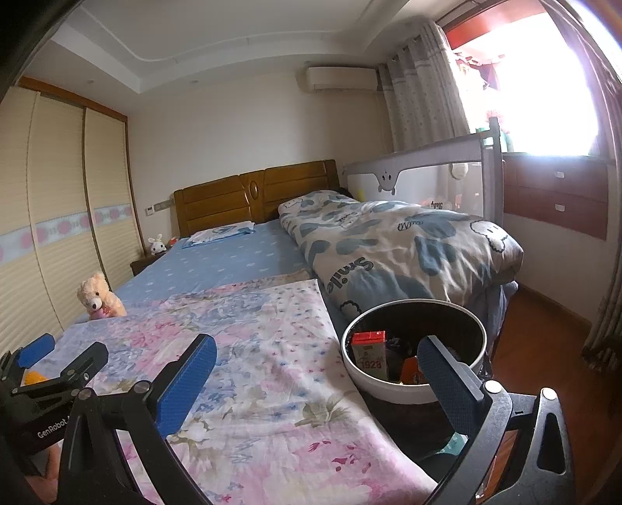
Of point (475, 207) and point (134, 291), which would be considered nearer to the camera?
point (475, 207)

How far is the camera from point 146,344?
0.349 meters

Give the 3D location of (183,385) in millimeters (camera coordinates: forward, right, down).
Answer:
(78, -53, 48)

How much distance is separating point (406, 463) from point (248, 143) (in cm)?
257.8

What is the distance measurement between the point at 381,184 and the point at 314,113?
1.287 meters

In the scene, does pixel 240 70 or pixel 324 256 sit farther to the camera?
pixel 240 70

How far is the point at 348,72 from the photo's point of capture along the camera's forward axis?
6.030ft

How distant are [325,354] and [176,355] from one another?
0.240m

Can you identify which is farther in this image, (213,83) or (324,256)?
(213,83)

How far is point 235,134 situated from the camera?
2093 mm

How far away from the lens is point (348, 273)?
23.13 inches

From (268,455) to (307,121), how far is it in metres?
2.616

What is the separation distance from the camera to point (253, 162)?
87.33 inches

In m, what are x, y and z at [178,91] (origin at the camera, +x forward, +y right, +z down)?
(1.763, -1.500, -1.914)

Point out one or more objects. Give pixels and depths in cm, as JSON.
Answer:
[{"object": "grey-and-blue duvet", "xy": [392, 248], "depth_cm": 61.3}, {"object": "red-topped carton", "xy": [367, 353], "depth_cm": 32.0}]

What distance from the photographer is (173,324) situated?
0.419 metres

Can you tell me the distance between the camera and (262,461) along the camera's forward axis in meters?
0.156

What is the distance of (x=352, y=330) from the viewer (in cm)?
33.7
